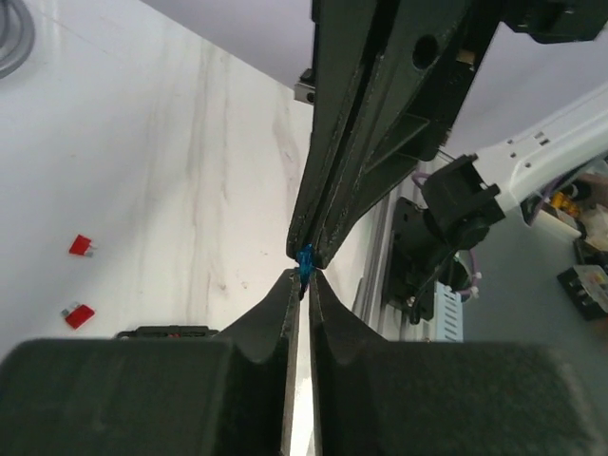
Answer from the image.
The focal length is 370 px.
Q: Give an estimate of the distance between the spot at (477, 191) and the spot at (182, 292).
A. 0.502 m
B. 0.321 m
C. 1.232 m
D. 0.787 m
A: B. 0.321 m
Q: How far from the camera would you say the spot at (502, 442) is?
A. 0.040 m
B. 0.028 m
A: B. 0.028 m
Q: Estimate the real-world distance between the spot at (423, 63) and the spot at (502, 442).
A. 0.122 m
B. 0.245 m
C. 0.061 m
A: A. 0.122 m
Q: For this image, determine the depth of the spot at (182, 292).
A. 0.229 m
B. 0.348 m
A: B. 0.348 m
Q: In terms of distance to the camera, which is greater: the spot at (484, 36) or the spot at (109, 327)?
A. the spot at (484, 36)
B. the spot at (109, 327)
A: B. the spot at (109, 327)
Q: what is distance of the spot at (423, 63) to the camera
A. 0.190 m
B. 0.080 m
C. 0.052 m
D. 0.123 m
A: D. 0.123 m
